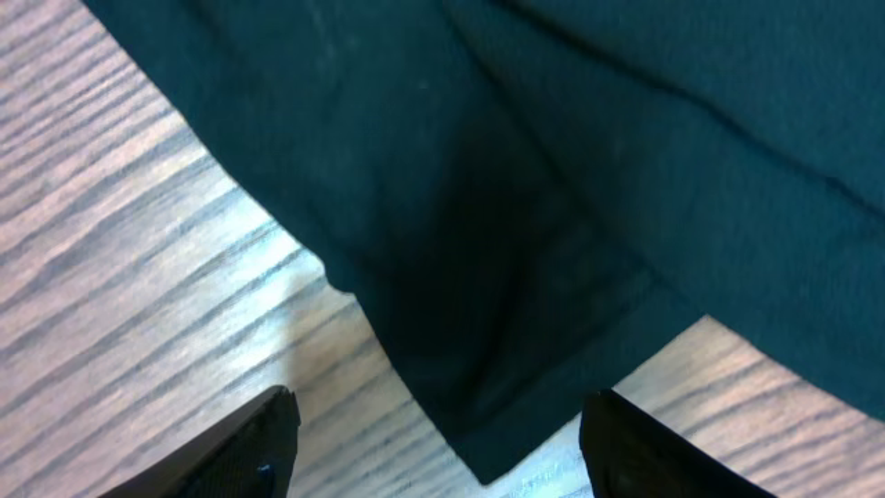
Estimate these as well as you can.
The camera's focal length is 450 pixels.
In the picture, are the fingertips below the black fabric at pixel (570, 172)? yes
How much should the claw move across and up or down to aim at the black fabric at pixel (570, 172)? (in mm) right by 33 mm; up by 41 mm
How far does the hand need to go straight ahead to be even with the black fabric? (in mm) 39 mm
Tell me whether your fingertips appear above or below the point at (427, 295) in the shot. below
